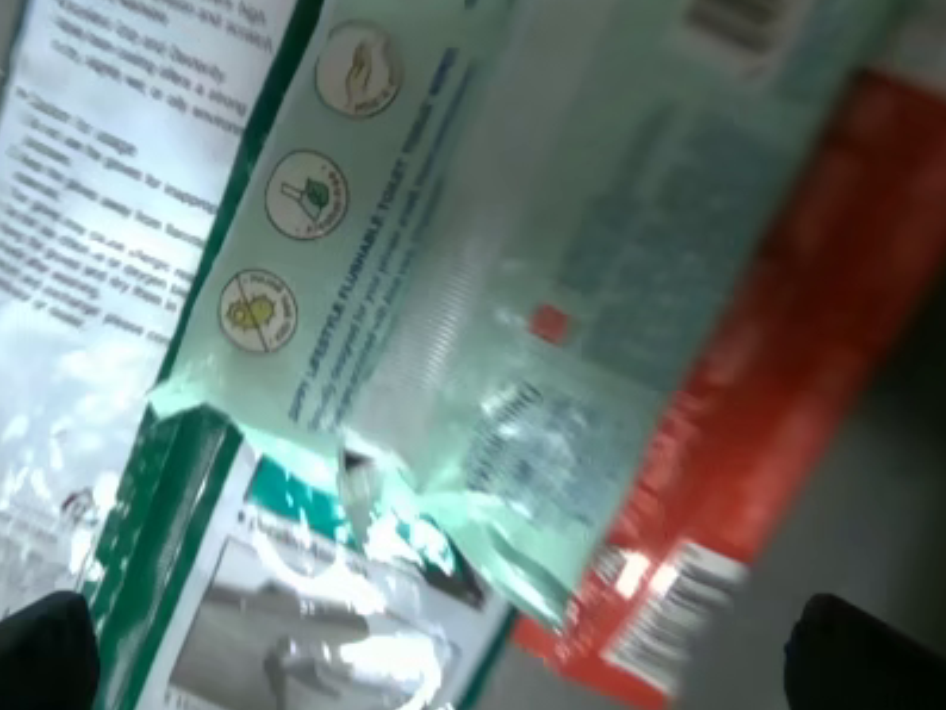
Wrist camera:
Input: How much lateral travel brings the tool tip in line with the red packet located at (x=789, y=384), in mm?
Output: About 59 mm to the right, I think.
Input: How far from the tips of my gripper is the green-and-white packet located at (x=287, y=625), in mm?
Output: The gap is 69 mm.
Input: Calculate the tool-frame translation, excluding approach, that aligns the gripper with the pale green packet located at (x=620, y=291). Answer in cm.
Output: The in-plane displacement from the gripper axis to the pale green packet located at (x=620, y=291) amounts to 2.8 cm to the right and 3.2 cm up.
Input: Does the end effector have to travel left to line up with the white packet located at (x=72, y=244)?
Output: yes
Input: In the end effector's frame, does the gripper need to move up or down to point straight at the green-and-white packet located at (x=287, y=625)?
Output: In the end effector's frame, pointing straight at the green-and-white packet located at (x=287, y=625) requires the gripper to move down.
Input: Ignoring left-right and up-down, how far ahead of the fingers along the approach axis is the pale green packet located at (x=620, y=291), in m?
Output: Around 0.035 m forward.
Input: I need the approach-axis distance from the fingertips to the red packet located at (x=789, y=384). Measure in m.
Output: The red packet located at (x=789, y=384) is 0.040 m ahead.
